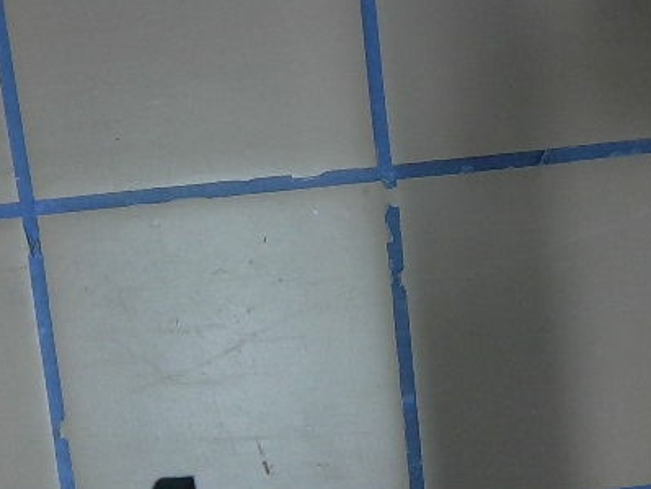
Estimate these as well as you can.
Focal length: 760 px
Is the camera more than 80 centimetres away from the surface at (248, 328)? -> Nope.
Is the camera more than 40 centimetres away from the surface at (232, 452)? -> Yep.
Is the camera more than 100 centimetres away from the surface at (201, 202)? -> Nope.
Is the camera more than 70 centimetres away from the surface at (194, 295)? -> Nope.
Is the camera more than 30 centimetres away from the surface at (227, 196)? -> Yep.
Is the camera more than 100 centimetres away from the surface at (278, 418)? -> Nope.
